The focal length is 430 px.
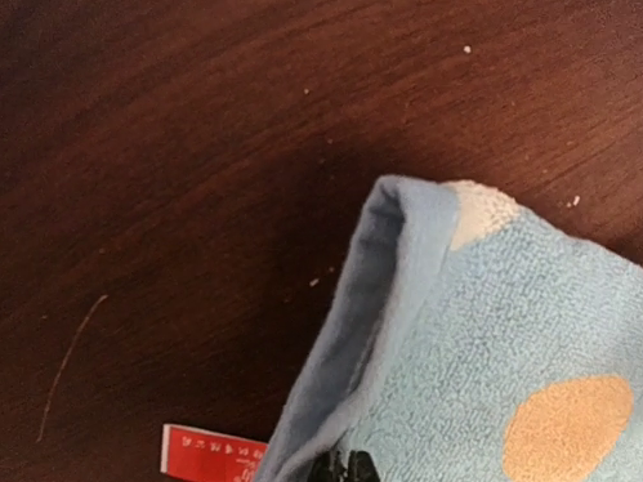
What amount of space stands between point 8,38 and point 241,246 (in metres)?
0.105

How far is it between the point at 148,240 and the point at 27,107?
0.058 meters

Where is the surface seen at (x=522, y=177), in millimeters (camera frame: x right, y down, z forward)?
(60, -19, 119)

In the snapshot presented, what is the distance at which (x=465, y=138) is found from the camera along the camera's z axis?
0.117m

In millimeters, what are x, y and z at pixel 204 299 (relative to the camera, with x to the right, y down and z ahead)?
(-31, 15, 110)

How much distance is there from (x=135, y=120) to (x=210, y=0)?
4.1cm

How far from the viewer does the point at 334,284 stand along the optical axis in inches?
4.47

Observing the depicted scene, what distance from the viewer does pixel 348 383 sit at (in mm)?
104

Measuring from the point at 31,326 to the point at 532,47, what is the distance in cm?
17.7

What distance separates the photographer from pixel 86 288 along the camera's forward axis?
107 millimetres

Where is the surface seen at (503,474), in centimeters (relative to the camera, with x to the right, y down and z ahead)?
(5.7, 7.4, 11.5)

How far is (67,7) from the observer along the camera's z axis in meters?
0.107

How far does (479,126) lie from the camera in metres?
0.118

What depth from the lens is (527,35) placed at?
12.0cm

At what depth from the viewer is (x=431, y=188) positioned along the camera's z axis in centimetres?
10.6

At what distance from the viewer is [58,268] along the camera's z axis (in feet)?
0.350

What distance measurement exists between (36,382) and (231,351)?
0.204 ft

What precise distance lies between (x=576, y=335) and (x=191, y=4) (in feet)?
0.504
